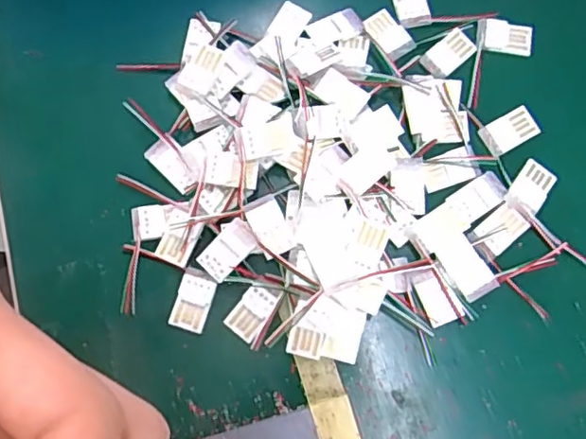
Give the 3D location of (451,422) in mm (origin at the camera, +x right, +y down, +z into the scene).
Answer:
(50, 64, 190)

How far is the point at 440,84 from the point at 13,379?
0.165 meters

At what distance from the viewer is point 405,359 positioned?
0.638ft

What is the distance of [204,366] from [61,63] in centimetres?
12.4

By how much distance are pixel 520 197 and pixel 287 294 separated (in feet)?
0.278

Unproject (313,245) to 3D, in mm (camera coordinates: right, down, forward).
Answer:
(7, 9, 198)

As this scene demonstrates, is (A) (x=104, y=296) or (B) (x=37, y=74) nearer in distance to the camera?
(A) (x=104, y=296)

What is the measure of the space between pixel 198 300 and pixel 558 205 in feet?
0.410

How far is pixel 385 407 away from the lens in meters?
0.191

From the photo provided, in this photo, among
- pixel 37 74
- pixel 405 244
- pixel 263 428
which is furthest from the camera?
pixel 37 74

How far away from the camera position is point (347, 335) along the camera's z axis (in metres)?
0.193

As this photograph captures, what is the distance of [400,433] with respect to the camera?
18.9 cm

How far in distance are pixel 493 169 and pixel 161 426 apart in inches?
5.31

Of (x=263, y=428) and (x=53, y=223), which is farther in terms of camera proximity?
(x=53, y=223)

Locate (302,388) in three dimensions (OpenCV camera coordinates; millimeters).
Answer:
(3, 54, 193)

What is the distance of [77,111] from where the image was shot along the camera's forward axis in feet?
0.726

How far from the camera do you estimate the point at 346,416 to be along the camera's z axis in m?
0.180

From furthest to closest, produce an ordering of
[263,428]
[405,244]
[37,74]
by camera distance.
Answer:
[37,74], [405,244], [263,428]

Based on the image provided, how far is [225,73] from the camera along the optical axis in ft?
0.692

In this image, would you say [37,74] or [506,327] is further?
[37,74]

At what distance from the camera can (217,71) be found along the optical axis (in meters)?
0.210

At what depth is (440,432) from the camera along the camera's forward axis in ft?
0.621

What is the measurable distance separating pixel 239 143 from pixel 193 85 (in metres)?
0.027
